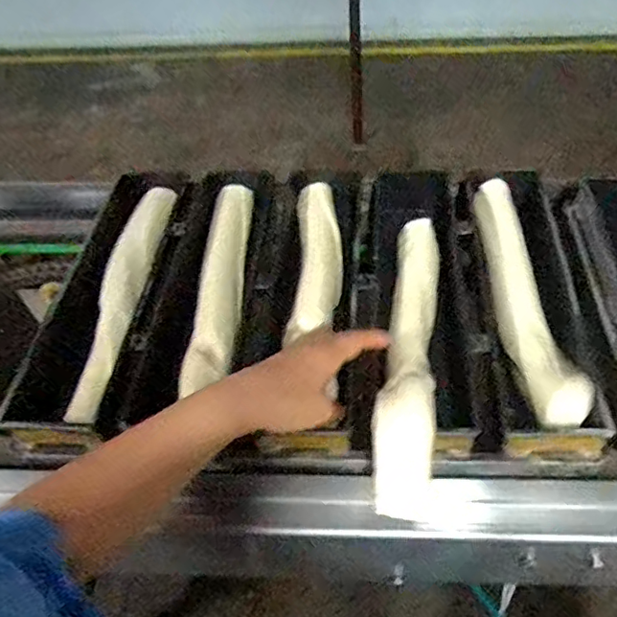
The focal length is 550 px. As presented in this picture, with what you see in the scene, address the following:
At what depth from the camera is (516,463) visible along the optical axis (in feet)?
1.511

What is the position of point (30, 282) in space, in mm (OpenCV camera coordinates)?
(-431, -37, 912)

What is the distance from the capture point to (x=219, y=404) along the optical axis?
0.420 metres

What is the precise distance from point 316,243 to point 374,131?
153.0 cm

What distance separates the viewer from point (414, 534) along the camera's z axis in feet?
1.530

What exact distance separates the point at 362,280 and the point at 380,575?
0.307 m

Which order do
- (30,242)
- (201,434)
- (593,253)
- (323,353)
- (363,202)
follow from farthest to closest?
1. (30,242)
2. (363,202)
3. (593,253)
4. (323,353)
5. (201,434)

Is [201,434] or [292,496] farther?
[292,496]

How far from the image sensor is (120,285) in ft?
2.159

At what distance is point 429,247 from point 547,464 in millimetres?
275

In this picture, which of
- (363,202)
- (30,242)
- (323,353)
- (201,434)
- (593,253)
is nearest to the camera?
(201,434)

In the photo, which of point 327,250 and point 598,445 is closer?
point 598,445

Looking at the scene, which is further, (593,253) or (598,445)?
(593,253)

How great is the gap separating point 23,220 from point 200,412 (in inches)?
20.37

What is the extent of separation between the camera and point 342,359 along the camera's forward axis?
0.474 metres

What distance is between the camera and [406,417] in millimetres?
437

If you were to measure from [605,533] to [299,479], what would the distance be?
0.905 ft

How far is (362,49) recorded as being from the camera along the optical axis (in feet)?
6.667

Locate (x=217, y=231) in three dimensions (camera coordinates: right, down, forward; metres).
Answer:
(-0.103, -0.088, 0.670)

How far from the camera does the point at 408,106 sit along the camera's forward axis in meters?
1.959

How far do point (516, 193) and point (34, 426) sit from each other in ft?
1.956

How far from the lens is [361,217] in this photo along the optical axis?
724mm

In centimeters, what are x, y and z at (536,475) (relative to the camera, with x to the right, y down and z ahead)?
(20.2, 14.8, 46.1)
